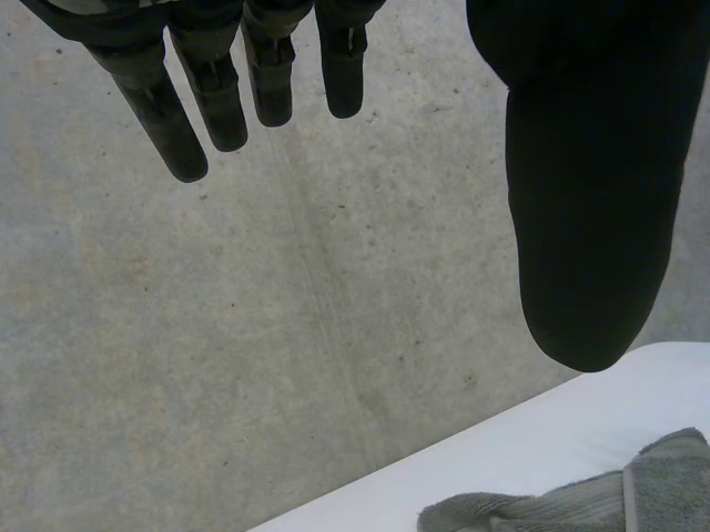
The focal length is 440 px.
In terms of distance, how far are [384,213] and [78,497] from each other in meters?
0.600

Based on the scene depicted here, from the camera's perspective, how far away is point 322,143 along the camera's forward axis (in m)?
0.730

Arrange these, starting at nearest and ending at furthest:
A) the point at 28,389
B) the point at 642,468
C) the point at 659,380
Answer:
the point at 642,468 < the point at 28,389 < the point at 659,380

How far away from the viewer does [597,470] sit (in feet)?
1.644

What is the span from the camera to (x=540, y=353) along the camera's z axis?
81.4cm

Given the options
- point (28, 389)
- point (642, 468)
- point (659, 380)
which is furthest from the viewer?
point (659, 380)

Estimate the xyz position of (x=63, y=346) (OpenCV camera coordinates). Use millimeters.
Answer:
(-393, 103, 580)

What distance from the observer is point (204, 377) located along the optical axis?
62.9 centimetres

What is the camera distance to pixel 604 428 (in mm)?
591

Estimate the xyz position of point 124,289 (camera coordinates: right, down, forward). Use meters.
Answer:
(-0.326, 0.028, 0.611)

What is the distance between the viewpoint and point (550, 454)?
1.871 feet

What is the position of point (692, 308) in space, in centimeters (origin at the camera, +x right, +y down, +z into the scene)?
(74.1, 8.6, 94.9)

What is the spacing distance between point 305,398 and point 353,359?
0.096 metres

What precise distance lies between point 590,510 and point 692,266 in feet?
2.703

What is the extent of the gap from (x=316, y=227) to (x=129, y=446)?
16.25 inches

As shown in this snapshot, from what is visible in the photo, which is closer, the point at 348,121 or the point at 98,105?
the point at 98,105

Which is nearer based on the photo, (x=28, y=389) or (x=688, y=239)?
(x=28, y=389)

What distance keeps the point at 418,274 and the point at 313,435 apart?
31.4cm

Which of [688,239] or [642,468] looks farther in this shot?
[688,239]

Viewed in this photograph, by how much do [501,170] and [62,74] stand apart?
2.434 ft

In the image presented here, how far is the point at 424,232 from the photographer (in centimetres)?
76.9

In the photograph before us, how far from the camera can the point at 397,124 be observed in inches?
30.66

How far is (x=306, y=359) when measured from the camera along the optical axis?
2.224ft
